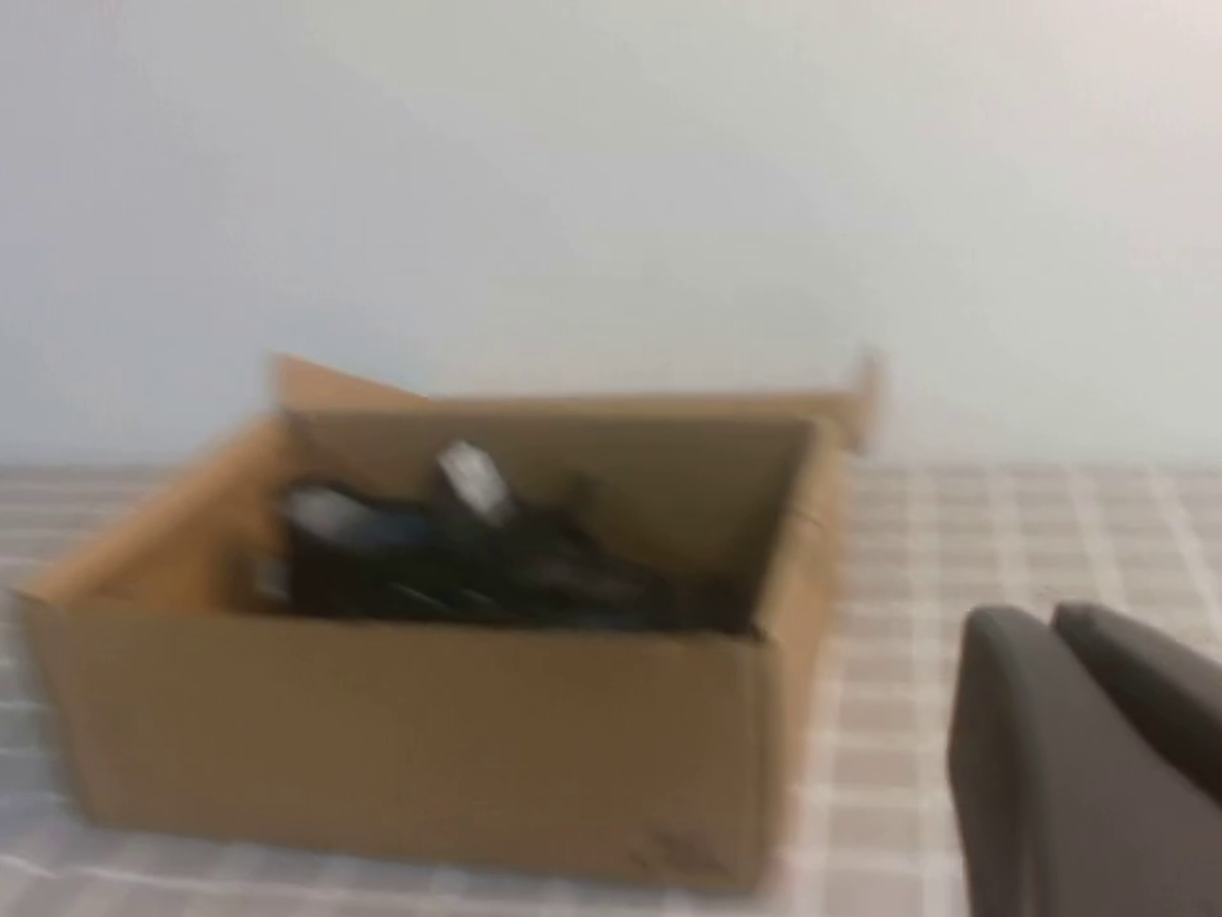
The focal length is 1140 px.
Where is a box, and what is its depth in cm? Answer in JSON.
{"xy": [604, 755], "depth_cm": 44.1}
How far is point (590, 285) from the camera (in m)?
0.76
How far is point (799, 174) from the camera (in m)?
0.69
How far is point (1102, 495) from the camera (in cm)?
68.0
